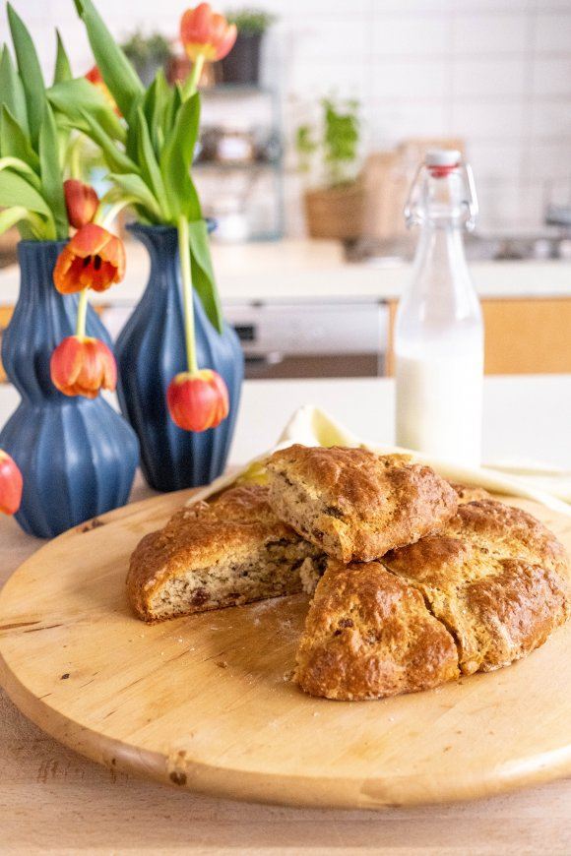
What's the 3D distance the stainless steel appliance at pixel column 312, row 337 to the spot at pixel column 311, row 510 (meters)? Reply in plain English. Just about 1.76 m.
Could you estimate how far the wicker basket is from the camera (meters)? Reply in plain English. I'd say 3.89 m.
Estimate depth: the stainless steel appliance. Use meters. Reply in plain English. Somewhere near 3.28 m.
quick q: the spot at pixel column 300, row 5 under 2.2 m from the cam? No
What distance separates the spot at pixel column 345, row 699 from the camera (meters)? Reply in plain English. 1.40 m or so.
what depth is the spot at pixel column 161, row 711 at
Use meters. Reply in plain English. The camera is 1.38 m from the spot at pixel column 161, row 711.
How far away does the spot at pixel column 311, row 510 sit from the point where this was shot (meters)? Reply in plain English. Its depth is about 1.55 m.
